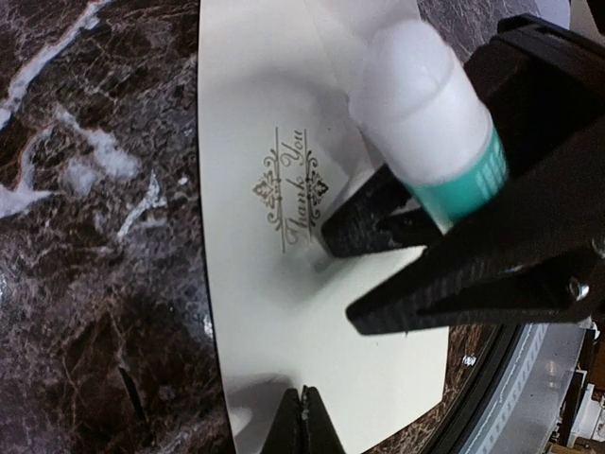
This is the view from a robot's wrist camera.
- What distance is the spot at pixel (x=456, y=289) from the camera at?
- 60 mm
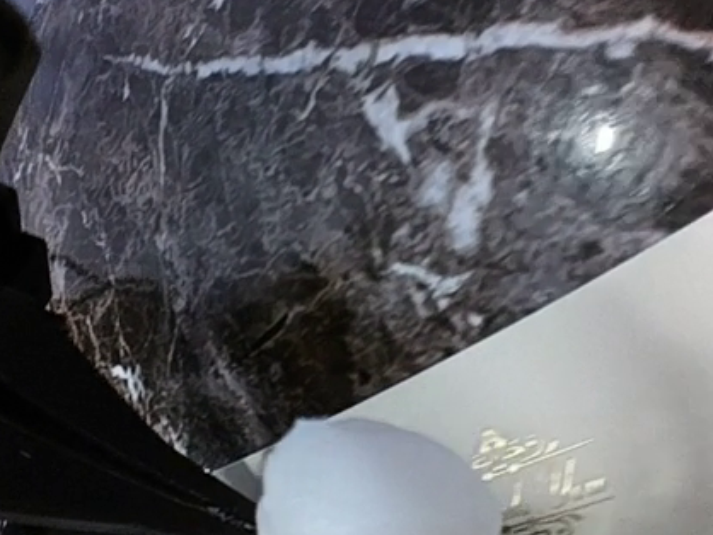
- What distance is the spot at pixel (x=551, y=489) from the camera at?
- 85 mm
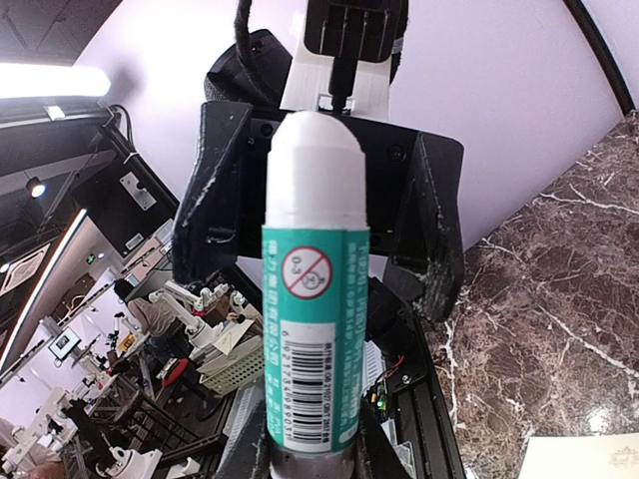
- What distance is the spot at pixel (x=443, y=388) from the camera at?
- 422 mm
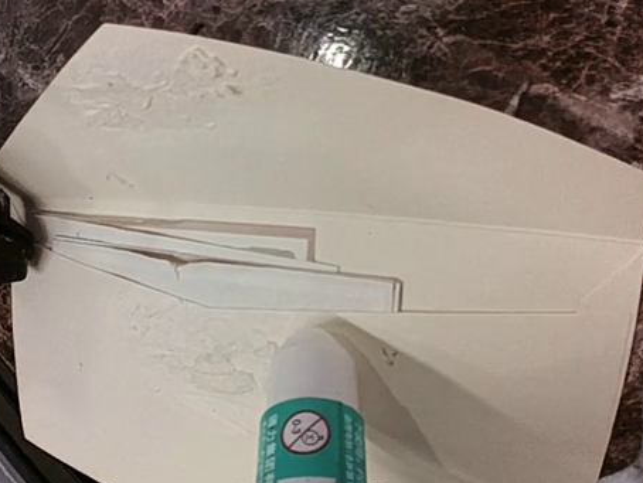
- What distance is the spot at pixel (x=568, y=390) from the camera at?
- 97 mm
